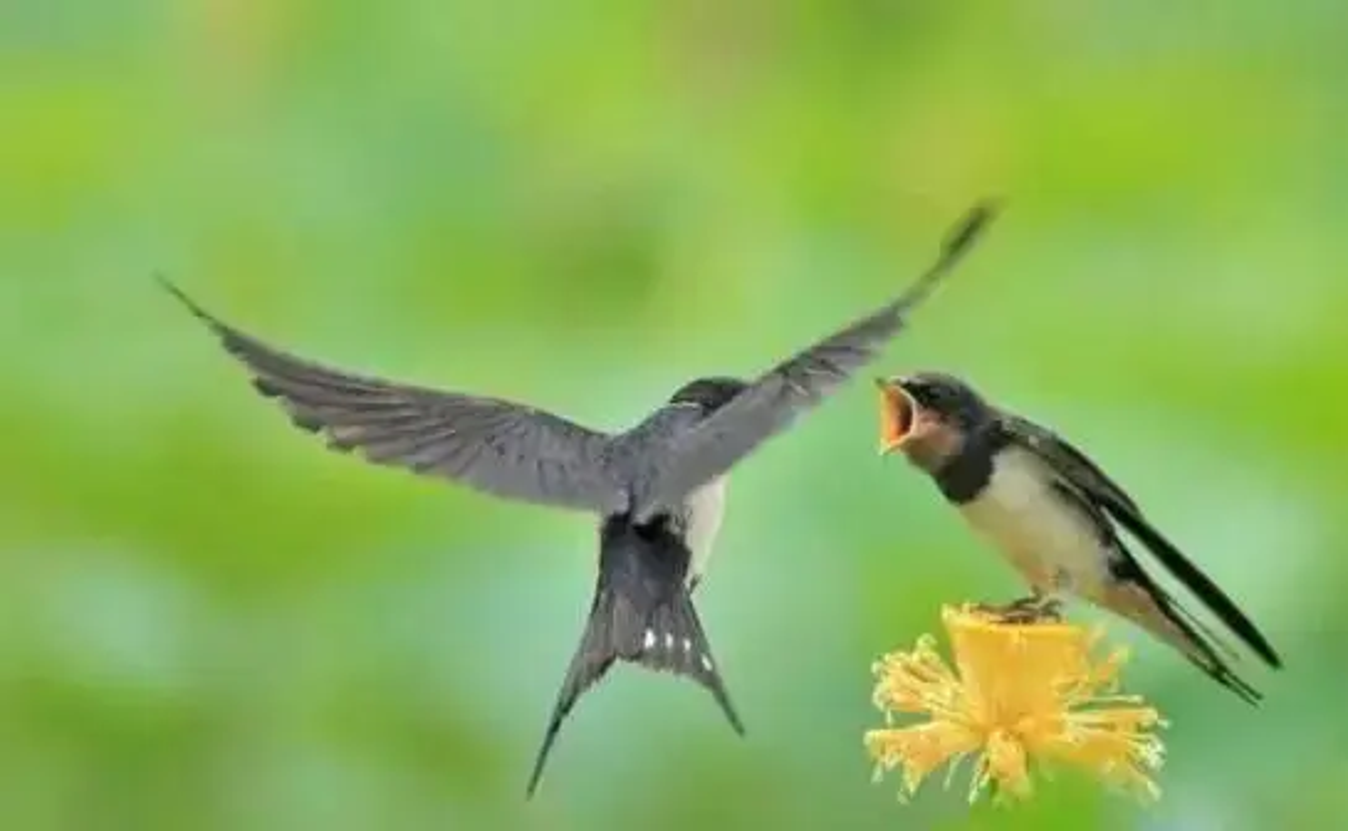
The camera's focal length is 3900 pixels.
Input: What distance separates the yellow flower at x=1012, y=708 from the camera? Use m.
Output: 1.30
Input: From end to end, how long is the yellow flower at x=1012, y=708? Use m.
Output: 0.10
